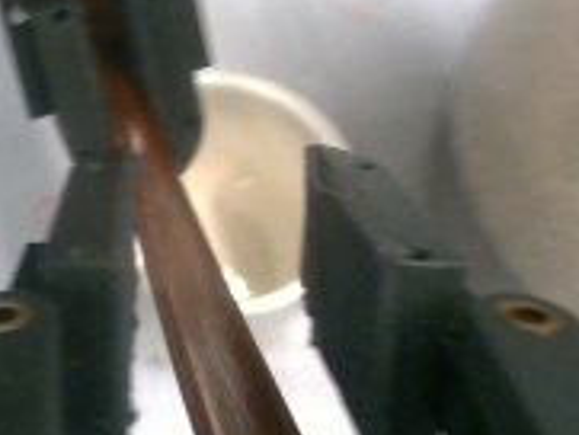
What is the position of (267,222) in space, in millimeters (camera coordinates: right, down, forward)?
(-7, 1, 204)

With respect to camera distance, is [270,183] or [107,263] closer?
[107,263]

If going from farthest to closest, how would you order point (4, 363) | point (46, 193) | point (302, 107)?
point (46, 193)
point (302, 107)
point (4, 363)

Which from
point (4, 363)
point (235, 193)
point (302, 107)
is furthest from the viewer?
point (235, 193)

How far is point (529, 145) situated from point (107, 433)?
0.493 feet

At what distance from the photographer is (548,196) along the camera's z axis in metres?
0.194

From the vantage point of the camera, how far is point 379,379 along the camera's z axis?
0.261 ft

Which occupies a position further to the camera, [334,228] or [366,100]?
[366,100]

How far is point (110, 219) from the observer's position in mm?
80

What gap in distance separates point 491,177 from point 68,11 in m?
0.141

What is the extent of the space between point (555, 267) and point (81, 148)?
13.7 centimetres

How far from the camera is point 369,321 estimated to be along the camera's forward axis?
3.15 inches

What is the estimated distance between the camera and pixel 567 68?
6.92 inches

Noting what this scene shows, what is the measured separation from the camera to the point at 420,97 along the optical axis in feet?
0.898

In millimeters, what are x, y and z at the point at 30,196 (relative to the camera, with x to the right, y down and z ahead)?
(-88, -7, 225)

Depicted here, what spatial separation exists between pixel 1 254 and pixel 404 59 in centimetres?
16.9

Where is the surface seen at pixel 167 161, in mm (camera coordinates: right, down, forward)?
(-23, -11, 131)

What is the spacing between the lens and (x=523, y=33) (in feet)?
0.636

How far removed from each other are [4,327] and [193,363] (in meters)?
0.029

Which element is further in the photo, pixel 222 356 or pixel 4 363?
pixel 222 356

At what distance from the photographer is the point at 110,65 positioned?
13.2 centimetres

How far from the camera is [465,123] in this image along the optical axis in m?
0.229
